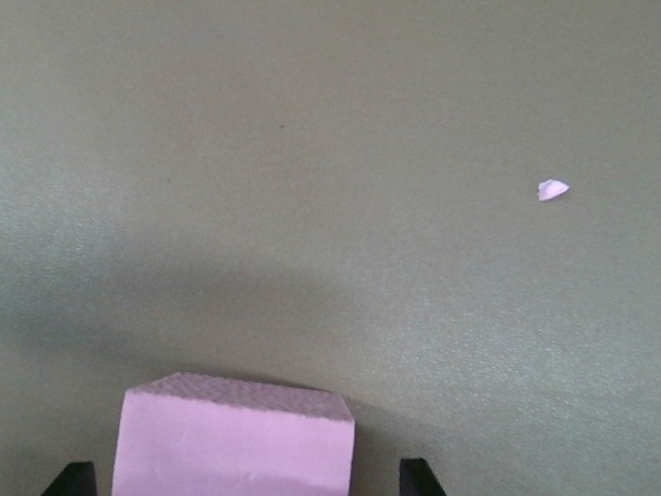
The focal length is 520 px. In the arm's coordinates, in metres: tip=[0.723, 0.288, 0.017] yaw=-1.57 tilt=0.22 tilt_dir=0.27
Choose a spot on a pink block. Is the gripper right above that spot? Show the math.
Pink block: pixel (233, 468)
Where the gripper would land: (248, 466)
Offset right in the image ≈ 0.002 m
Offset up in the image ≈ 0.009 m
Image right, in the arm's axes = (cos(yaw), sin(yaw)) = (cos(-1.57), sin(-1.57)) = (0.001, -1.000)
Image up, in the arm's axes = (-sin(yaw), cos(yaw)) = (1.000, 0.001)
Move = offset right × image right + offset up × image up = 0.002 × (0.001, -1.000) + 0.009 × (1.000, 0.001) = (0.009, -0.002) m
Goal = tip + move = (0.723, 0.288) + (0.009, -0.002) = (0.732, 0.286) m
Length of the move = √(0.009² + (-0.002)²) = 0.009 m
Lined up (within 0.02 m)? 0.009 < 0.02, so yes
